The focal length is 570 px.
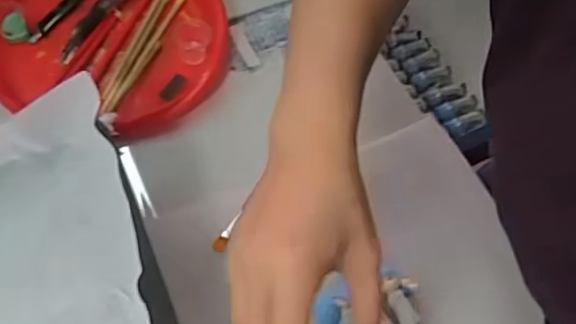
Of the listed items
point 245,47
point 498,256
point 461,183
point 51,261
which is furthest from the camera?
point 245,47

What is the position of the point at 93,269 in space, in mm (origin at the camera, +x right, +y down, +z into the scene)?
(-125, 69, 357)

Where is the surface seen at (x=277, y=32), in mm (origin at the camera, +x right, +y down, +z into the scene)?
(-13, -143, 634)

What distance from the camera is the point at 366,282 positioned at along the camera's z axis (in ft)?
1.022

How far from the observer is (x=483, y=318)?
19.28 inches

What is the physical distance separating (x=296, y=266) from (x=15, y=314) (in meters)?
0.194

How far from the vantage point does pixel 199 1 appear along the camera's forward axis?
616 millimetres

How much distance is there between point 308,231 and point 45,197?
0.205 meters

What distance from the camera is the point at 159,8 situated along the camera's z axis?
0.625 m

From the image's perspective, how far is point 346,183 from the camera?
30.4 cm

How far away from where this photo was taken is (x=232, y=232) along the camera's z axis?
0.507 m

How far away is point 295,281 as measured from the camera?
0.957ft

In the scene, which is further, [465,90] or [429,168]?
[465,90]

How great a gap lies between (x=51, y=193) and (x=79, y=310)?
0.089m

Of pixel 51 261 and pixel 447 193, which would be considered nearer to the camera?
pixel 51 261

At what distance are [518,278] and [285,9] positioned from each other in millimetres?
363

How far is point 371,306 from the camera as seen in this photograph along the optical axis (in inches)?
12.29

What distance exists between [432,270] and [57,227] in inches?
12.20

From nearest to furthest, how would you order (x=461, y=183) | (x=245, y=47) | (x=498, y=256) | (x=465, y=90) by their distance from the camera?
(x=498, y=256)
(x=461, y=183)
(x=245, y=47)
(x=465, y=90)

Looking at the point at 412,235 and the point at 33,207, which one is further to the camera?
the point at 412,235

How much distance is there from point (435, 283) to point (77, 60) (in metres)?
0.407

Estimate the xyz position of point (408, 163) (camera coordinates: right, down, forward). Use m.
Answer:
(0.113, 0.001, 0.569)

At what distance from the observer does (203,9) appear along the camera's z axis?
2.004 feet
